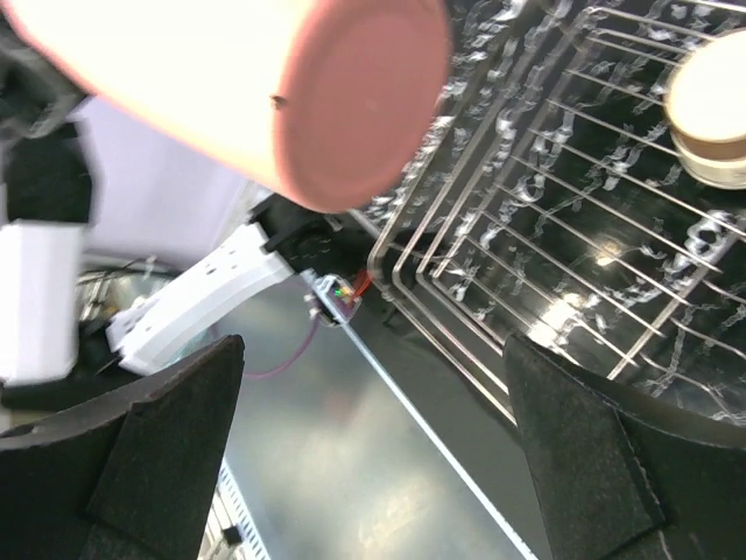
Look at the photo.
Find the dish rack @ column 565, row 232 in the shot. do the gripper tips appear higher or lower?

lower

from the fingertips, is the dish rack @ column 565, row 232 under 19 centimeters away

no

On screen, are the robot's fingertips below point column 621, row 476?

no

